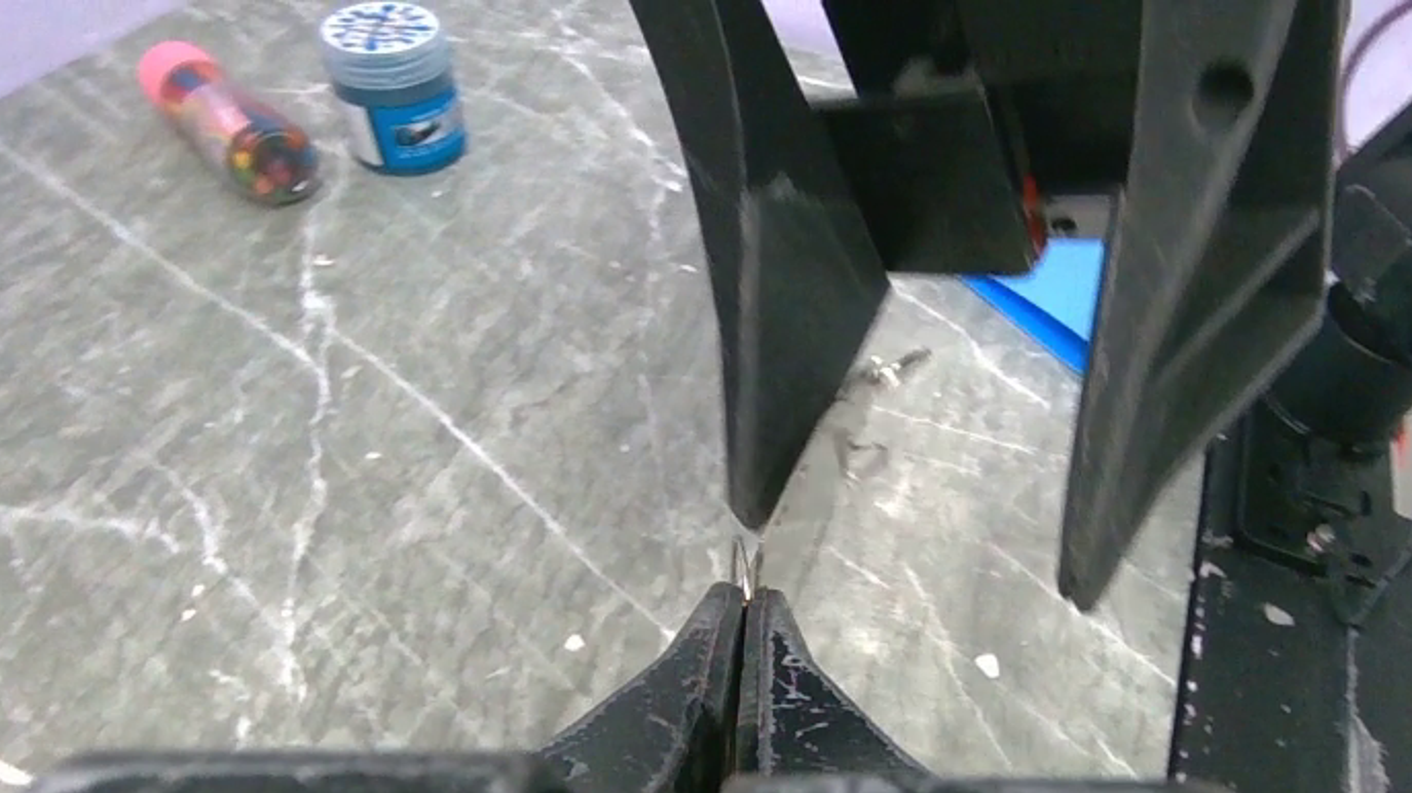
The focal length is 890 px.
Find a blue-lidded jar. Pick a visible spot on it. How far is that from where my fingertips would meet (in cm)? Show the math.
Where the fingertips would meet: pixel (750, 603), depth ≈ 14.9 cm
Blue-lidded jar: pixel (387, 46), depth ≈ 45.7 cm
Ahead = object depth - fingertip depth = 45.7 - 14.9 = 30.8 cm
Right of the fingertips ≈ -20.2 cm
Down from the fingertips ≈ -25.3 cm
Total distance = √(ahead² + right² + down²) = √(30.8² + (-20.2)² + (-25.3)²) = 44.7 cm
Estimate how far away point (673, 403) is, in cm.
41.7
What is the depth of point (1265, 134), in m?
0.14
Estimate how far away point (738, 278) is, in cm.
17.7
